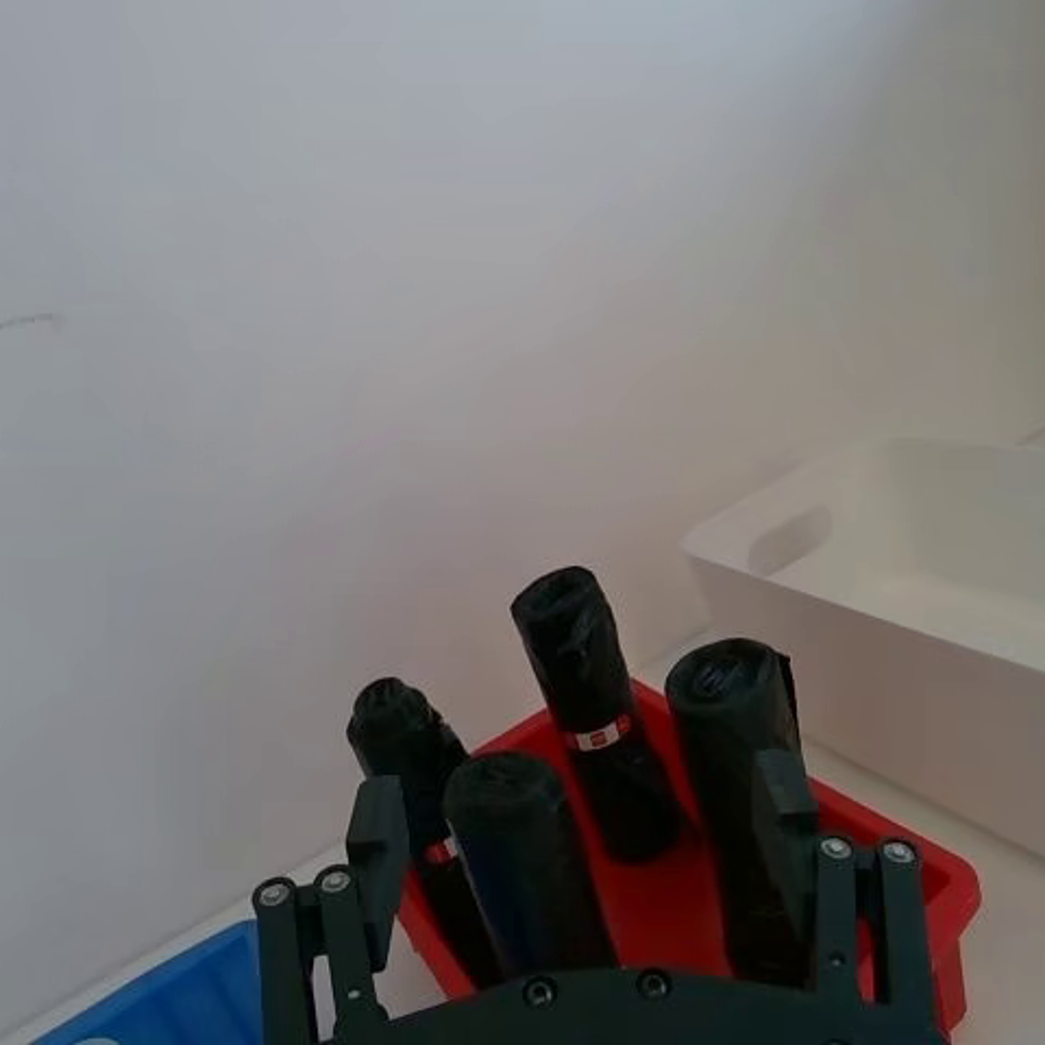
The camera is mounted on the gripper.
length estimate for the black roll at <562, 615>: 16 cm
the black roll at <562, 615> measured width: 4 cm
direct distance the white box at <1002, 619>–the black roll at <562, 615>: 33 cm
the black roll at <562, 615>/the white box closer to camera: The black roll
